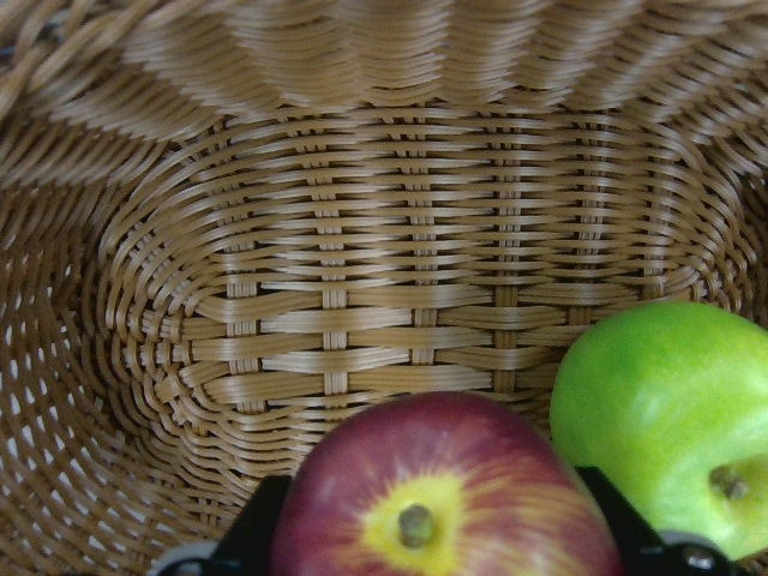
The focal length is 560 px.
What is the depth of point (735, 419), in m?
0.165
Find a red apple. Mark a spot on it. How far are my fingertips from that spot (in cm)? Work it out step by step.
Where the fingertips would meet: pixel (427, 489), depth ≈ 16.0 cm
Red apple: pixel (436, 483), depth ≈ 11.8 cm
Ahead = object depth - fingertip depth = 11.8 - 16.0 = -4.2 cm
Right of the fingertips ≈ -0.1 cm
Down from the fingertips ≈ -1.6 cm
Distance = √(ahead² + right² + down²) = √((-4.2)² + (-0.1)² + (-1.6)²) = 4.5 cm
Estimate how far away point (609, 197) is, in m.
0.209
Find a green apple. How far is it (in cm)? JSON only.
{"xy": [660, 395], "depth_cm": 17.0}
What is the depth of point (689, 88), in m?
0.185
